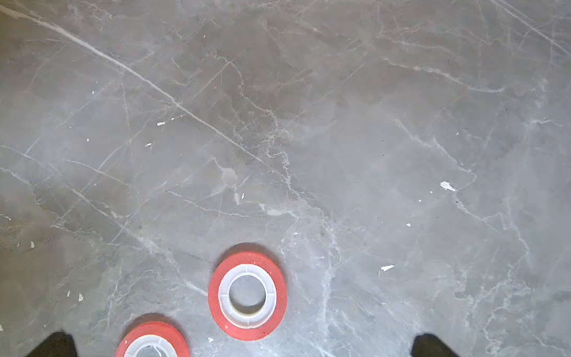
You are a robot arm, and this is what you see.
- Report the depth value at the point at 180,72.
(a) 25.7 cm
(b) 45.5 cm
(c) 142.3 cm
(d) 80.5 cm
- (a)
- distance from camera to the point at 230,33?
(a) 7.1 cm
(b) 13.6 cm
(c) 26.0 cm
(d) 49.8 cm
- (c)
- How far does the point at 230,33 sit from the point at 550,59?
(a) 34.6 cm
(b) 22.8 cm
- (b)
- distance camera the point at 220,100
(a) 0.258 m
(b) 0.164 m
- (a)
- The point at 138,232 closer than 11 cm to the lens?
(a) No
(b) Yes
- (a)
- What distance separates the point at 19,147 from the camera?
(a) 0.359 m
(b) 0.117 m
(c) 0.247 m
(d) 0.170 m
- (c)
